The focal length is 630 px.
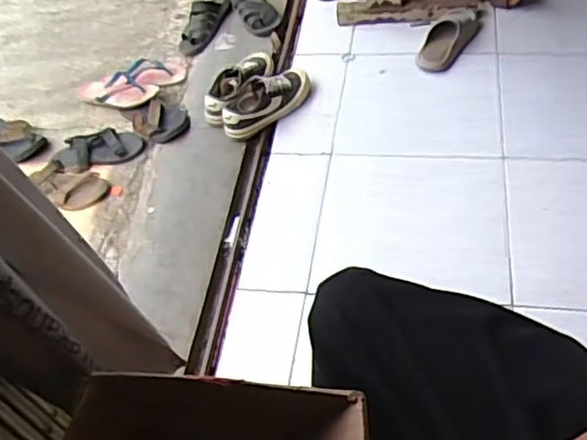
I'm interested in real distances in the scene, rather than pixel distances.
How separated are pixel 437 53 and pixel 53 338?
1367 millimetres

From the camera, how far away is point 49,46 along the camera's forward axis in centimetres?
186.1

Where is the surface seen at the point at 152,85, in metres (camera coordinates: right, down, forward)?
(-0.360, -0.344, 1.630)

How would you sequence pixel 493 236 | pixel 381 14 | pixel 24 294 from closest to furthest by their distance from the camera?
pixel 24 294
pixel 493 236
pixel 381 14

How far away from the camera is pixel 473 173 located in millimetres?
1370

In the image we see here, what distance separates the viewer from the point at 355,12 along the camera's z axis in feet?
5.559

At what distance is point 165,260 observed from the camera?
4.352 feet

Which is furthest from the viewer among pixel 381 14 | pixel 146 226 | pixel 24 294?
pixel 381 14

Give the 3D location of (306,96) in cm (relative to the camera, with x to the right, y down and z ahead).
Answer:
(3.2, -30.9, 157.0)

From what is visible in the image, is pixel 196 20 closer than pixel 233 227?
No

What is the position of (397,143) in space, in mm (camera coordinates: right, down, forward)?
(244, -180, 1468)

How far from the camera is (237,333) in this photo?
1.213 m

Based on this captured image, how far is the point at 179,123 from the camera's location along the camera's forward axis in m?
1.564

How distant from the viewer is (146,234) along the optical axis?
1356 millimetres

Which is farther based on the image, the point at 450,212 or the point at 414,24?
the point at 414,24

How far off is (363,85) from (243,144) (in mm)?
361

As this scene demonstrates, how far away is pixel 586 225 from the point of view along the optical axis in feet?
4.136

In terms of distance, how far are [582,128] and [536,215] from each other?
0.298 meters

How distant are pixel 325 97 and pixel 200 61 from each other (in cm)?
33.8

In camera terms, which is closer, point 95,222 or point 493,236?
point 493,236

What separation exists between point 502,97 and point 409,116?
236 mm

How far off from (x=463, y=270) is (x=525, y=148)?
385mm

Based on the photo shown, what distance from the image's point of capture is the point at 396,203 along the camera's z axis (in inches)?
52.83
